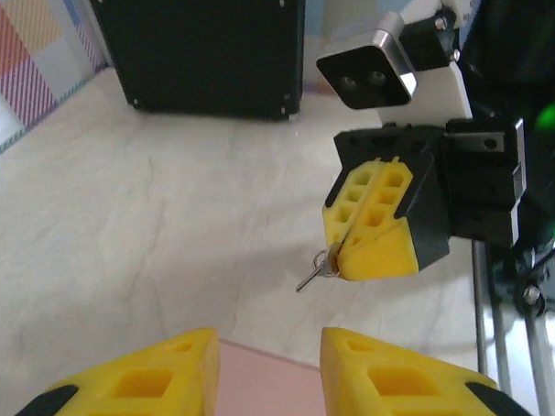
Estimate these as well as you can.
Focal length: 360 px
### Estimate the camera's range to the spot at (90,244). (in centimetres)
44.2

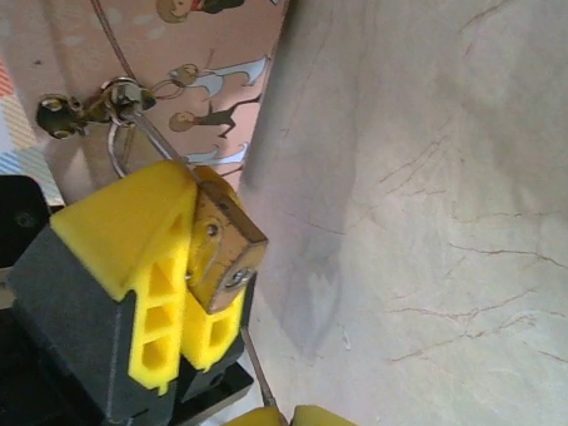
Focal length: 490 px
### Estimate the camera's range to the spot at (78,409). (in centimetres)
14.5

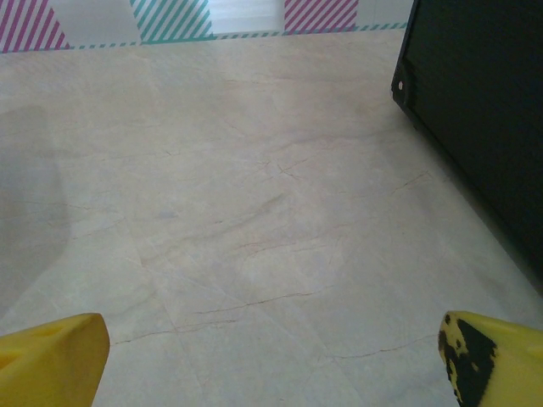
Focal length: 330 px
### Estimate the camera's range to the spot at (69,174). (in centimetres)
24.0

